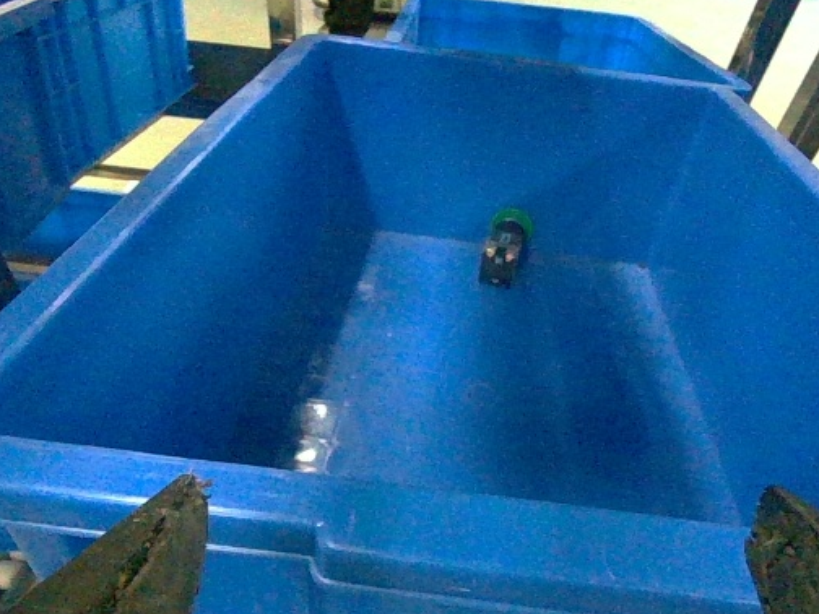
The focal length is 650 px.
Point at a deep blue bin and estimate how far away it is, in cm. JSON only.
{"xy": [577, 38], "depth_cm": 90.8}
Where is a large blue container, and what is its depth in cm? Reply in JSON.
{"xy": [506, 549], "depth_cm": 15.2}
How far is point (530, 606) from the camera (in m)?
0.152
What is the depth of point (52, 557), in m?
0.190
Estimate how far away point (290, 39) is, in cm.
91.6
